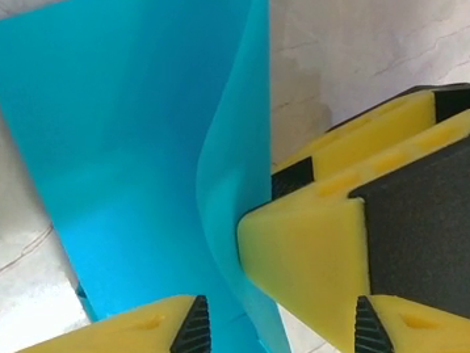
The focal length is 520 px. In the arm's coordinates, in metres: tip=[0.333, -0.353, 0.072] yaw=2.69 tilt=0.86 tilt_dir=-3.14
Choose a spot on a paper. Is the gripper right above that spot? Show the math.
Paper: pixel (114, 125)
Spot straight below the gripper: (134, 254)
Gap right in the picture ~ -0.005 m
Gap up in the picture ~ 0.033 m
Picture right, in the arm's axes = (cos(yaw), sin(yaw)) = (cos(2.69), sin(2.69)) = (-0.900, 0.436)
Picture up, in the arm's axes = (-sin(yaw), cos(yaw)) = (-0.436, -0.900)
Move = gap right * picture right + gap up * picture up = -0.005 * (-0.900, 0.436) + 0.033 * (-0.436, -0.900) = (-0.010, -0.032) m
Target = tip + move = (0.333, -0.353) + (-0.010, -0.032) = (0.323, -0.385) m
Length of the move = sqrt((-0.010)**2 + (-0.032)**2) = 0.034 m
Lined up (within 0.02 m)? 0.034 >= 0.02, so no
